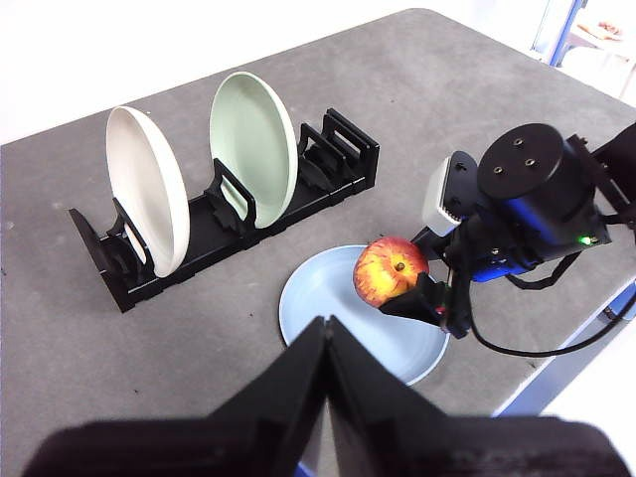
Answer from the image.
Can you see a rack? Reply YES or NO.
YES.
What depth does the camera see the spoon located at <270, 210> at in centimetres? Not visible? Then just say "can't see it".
can't see it
depth of the spot at pixel <209, 161>
[centimetres]
Roughly 72.8 cm.
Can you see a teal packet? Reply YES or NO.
NO.
What's farther from the viewpoint: the spot at pixel <125, 238> or the spot at pixel <594, 156>?
The spot at pixel <125, 238> is deeper.
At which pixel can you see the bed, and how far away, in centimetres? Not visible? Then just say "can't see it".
can't see it
What distance separates the apple located at <390, 271> from the camera in centimetres? Not visible? Then just say "can't see it".
About 42.8 cm.
